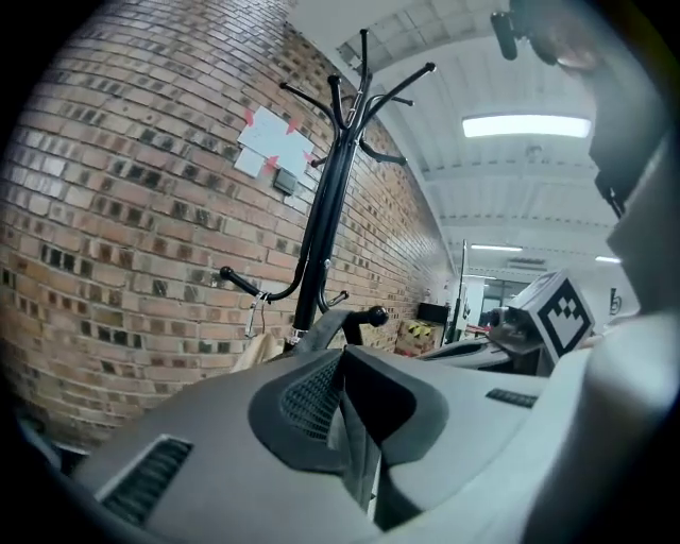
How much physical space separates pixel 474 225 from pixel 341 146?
3.470 m

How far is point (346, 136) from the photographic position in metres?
0.259

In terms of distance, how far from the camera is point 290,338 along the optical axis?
0.766 ft

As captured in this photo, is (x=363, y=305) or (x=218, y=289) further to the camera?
(x=363, y=305)

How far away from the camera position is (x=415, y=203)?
65.49 inches

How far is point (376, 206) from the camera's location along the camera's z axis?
1.058 m

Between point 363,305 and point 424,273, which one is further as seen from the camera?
point 424,273

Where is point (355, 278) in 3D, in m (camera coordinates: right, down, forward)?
(0.085, 0.048, 0.958)

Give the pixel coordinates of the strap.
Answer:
(319, 322)

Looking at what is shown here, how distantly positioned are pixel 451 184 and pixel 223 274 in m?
2.852

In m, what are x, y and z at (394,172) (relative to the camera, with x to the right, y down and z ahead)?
(0.464, -0.858, 1.229)

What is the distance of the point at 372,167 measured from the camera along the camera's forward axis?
38.82 inches

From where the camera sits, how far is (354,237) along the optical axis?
2.997ft

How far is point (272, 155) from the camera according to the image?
510mm

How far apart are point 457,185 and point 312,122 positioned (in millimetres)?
2370

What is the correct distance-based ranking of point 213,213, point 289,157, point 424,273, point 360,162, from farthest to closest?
1. point 424,273
2. point 360,162
3. point 289,157
4. point 213,213

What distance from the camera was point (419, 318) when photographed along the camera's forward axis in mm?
2047

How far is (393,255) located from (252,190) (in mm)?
1135
